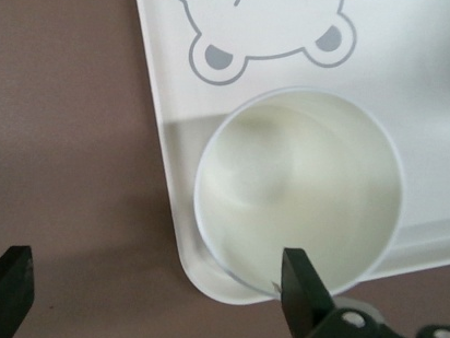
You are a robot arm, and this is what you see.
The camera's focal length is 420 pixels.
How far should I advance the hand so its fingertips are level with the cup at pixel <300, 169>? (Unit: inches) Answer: 2.9 inches
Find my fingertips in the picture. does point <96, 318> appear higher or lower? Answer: lower
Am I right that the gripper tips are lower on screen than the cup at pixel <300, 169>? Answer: yes
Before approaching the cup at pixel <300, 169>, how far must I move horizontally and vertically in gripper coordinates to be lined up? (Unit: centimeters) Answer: right 7.5 centimeters, up 2.4 centimeters
